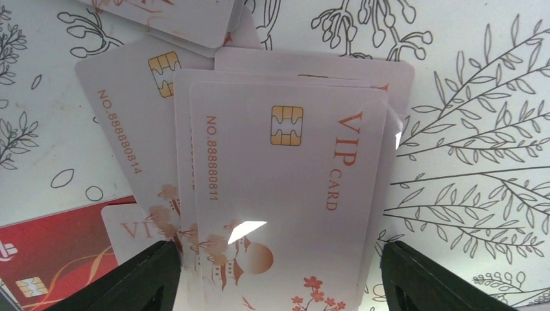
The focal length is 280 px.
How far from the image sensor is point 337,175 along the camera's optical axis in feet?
0.287

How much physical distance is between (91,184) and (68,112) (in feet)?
0.080

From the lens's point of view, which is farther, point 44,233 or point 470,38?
point 44,233

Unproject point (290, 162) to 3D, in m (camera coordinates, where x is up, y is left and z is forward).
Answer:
(-0.003, -0.005, 0.087)

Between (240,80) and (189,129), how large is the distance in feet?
0.071

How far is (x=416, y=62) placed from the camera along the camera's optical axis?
0.247 feet

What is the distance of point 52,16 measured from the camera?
0.077 m

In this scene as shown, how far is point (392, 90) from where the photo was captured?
0.255ft

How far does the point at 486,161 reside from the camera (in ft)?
0.273

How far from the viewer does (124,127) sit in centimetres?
8.6

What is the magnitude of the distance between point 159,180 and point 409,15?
8.7 cm

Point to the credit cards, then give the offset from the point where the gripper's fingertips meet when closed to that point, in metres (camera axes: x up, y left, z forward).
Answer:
(286,195), offset (0.021, -0.001, -0.005)

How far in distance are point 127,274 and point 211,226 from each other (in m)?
0.031

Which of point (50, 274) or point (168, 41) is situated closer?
point (168, 41)

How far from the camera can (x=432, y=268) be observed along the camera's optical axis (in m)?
0.071

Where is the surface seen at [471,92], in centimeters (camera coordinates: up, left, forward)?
(1.7, -5.4, 7.7)

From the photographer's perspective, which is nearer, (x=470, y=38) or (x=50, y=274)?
(x=470, y=38)

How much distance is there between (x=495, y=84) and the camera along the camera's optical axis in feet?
0.249
